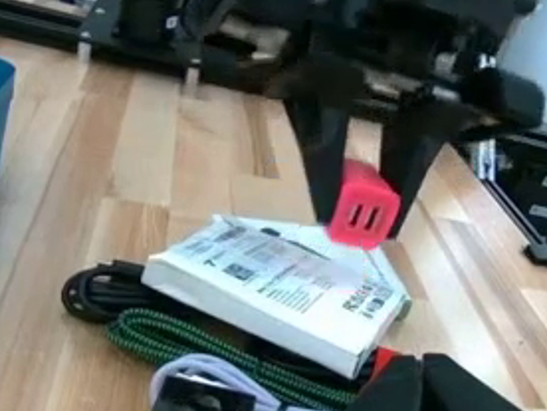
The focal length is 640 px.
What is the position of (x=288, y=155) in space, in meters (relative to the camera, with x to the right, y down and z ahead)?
(0.016, -0.045, 0.609)

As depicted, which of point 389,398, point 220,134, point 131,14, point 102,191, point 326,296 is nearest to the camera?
point 389,398

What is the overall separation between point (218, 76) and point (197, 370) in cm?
50.5

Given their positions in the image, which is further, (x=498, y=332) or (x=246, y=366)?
(x=498, y=332)

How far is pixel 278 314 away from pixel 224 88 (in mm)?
476

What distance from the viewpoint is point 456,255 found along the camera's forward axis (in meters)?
0.508

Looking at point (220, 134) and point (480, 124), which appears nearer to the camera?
point (480, 124)

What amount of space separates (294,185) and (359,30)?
247 millimetres

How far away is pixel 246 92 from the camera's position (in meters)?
0.751

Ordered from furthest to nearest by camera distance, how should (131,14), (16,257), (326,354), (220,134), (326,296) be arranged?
(131,14) → (220,134) → (16,257) → (326,296) → (326,354)

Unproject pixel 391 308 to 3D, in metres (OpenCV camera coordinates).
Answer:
(0.063, 0.055, 0.334)

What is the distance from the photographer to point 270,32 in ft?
1.014

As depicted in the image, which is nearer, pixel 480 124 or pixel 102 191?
pixel 480 124

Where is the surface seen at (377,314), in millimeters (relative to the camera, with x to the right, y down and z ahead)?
(54, 56, 324)

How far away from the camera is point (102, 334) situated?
32.9cm

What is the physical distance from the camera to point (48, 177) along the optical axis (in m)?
0.463

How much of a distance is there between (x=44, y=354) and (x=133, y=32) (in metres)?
0.478

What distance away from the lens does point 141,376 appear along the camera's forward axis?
1.013 ft

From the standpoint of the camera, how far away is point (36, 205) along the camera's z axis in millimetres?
427

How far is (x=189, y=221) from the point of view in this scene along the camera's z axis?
455 mm

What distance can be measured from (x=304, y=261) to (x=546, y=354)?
0.605 ft

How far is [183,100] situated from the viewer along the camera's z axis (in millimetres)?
670

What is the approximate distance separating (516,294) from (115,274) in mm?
298
